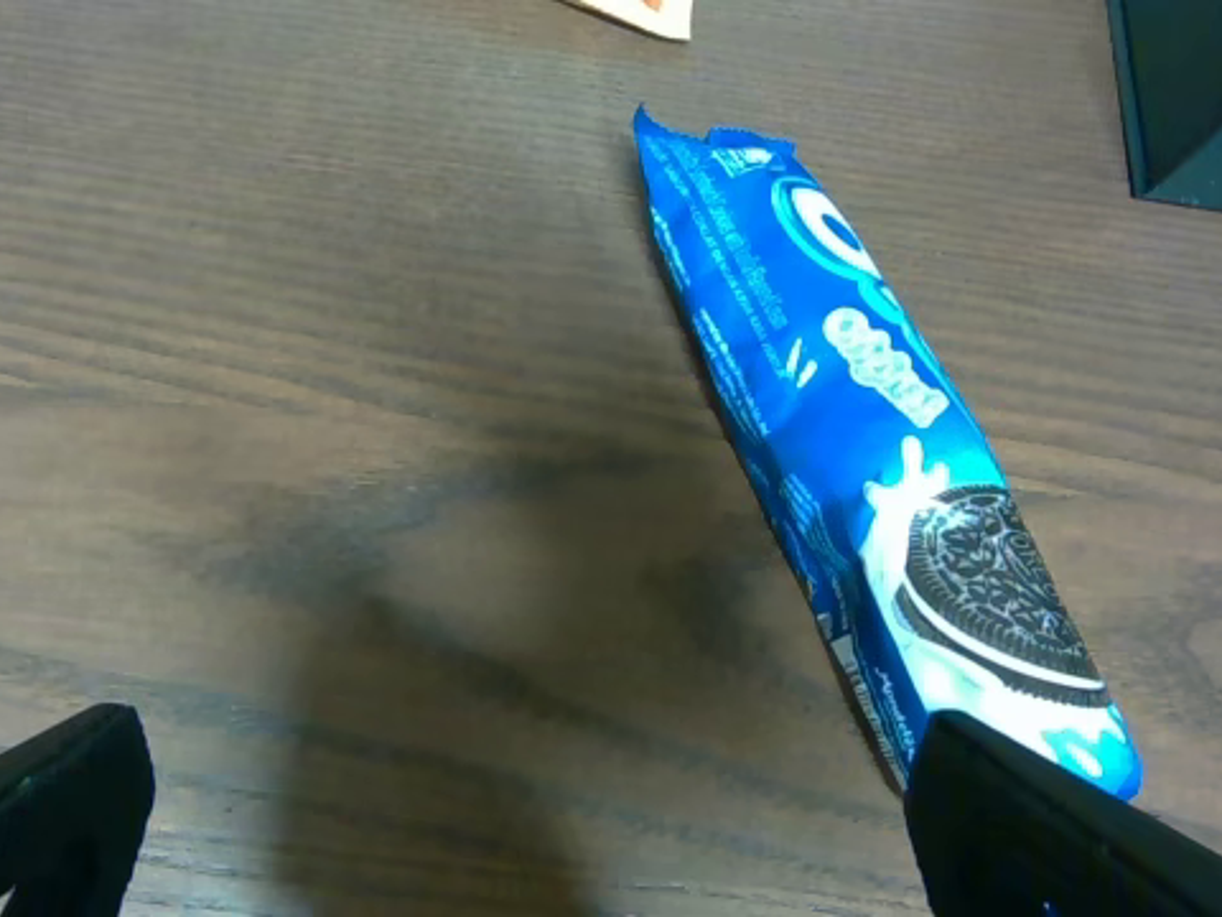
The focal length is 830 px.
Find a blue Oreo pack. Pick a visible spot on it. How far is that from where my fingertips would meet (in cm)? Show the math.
Where the fingertips would meet: pixel (514, 753), depth ≈ 9.5 cm
Blue Oreo pack: pixel (864, 454), depth ≈ 17.0 cm
Forward = object depth − fingertip depth = 17.0 − 9.5 = 7.5 cm
Right of the fingertips ≈ 7.1 cm
Down from the fingertips ≈ -3.5 cm
Distance = √(forward² + right² + down²) = √(7.5² + 7.1² + (-3.5)²) = 10.9 cm
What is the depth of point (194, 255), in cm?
22.5
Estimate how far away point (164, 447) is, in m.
0.205
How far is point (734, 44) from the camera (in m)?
0.261
